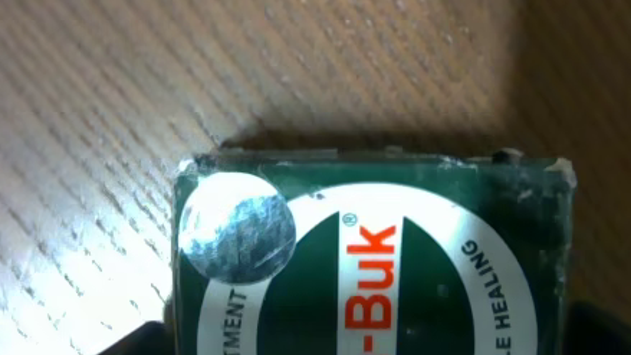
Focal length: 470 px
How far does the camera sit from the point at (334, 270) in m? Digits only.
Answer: 0.07
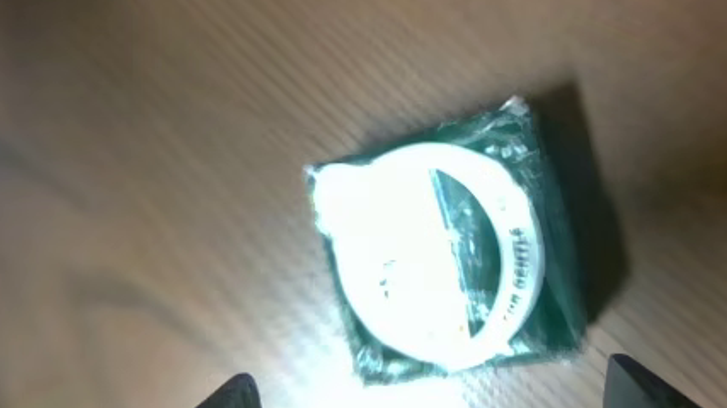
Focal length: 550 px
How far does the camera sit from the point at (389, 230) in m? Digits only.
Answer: 0.14
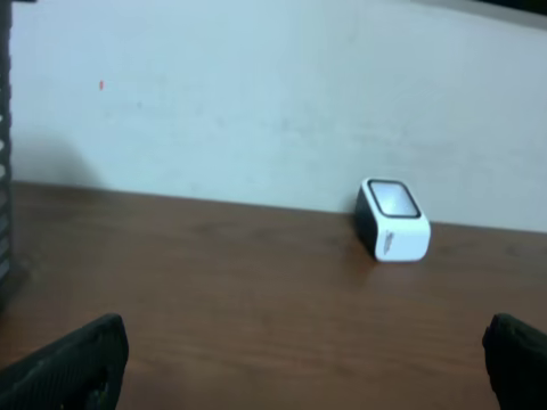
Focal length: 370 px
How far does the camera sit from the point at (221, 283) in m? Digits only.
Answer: 0.45
